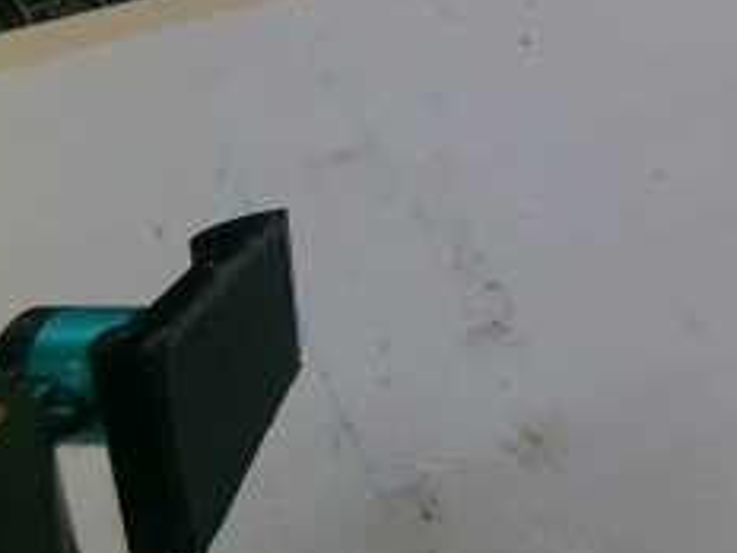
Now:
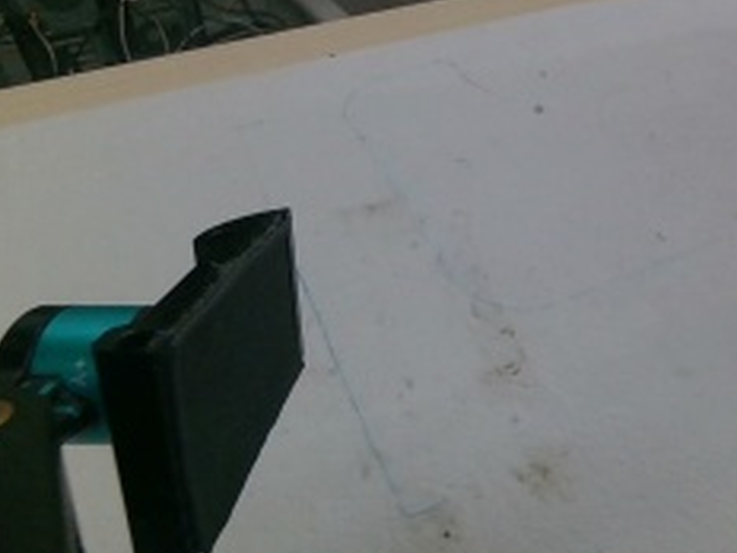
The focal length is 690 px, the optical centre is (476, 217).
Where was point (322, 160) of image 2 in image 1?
[287, 107]
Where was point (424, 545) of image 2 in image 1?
[401, 527]
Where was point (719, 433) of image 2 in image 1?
[731, 389]
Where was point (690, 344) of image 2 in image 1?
[697, 292]
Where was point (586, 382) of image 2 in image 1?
[581, 339]
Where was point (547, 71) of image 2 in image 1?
[534, 0]
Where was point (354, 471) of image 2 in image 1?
[323, 448]
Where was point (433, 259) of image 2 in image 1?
[410, 209]
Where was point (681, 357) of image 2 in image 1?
[687, 306]
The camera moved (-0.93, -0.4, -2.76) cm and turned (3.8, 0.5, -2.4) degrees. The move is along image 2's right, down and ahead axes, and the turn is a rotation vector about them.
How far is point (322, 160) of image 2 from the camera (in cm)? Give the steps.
In image 1: (287, 107)
Lens distortion: small
Corrected for the turn = (287, 107) rotated by (-3.8, -0.5, 2.4) degrees = (286, 145)
Shift in x = 286 - 322 = -36 px
Pixels from centre = 286 - 476 = -190 px
Depth = (focal length * move right - pixels from centre * move ahead) / shift = (690 * (-0.93) - (-190) * (-2.76)) / (-36) = (-641.7 - 524.4) / (-36) = -1166.1 / (-36) = 32.4 cm
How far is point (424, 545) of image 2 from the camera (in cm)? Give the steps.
In image 1: (401, 527)
Lens distortion: small
Corrected for the turn = (401, 527) rotated by (-3.8, -0.5, 2.4) degrees = (378, 580)
Shift in x = 378 - 424 = -46 px
Pixels from centre = 378 - 476 = -98 px
Depth = (focal length * move right - pixels from centre * move ahead) / shift = (690 * (-0.93) - (-98) * (-2.76)) / (-46) = (-641.7 - 270.48) / (-46) = -912.18 / (-46) = 19.8 cm
